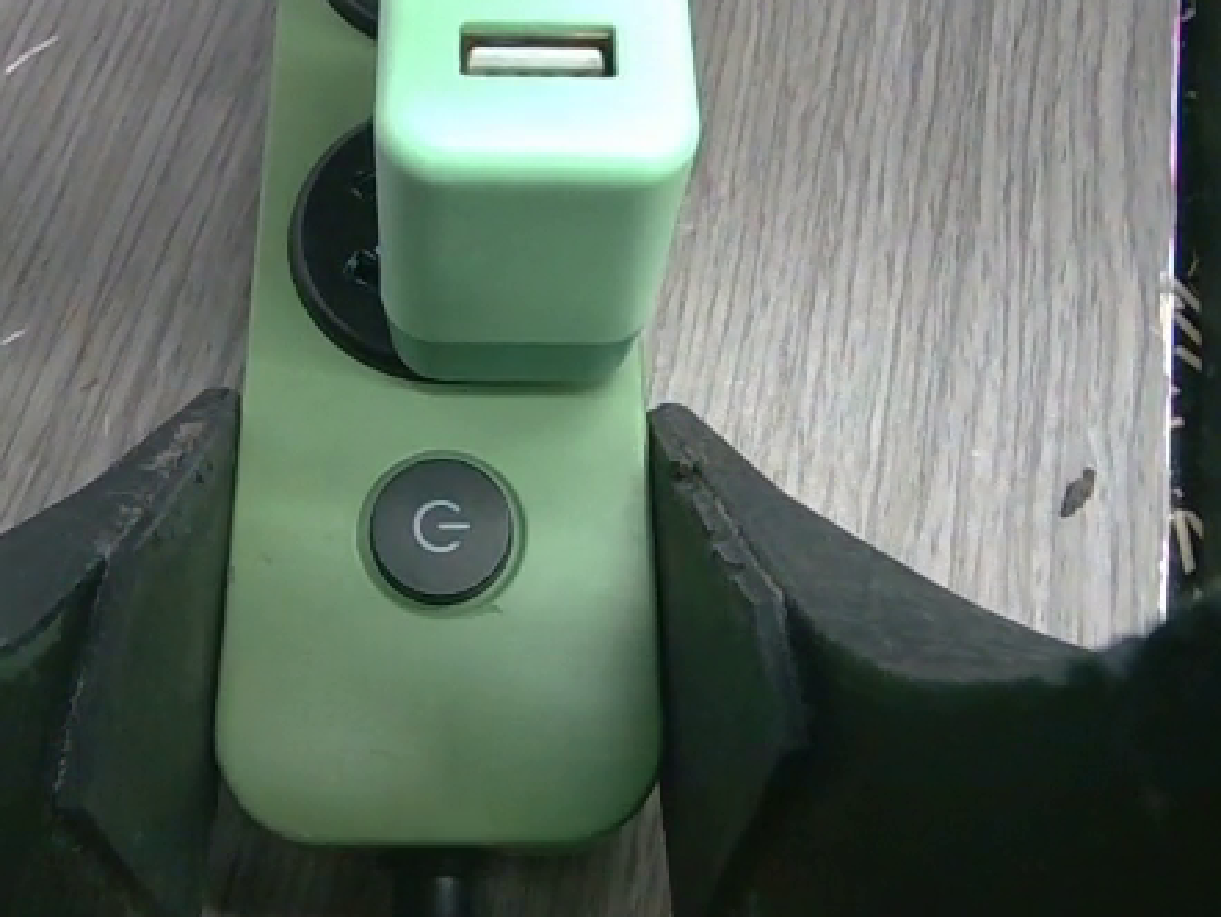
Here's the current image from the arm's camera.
Which is the narrower of the two in the real world, the black power button or the teal USB plug?
black power button
Direction in the image for moving the teal USB plug to the black power button? Answer up or down.
down
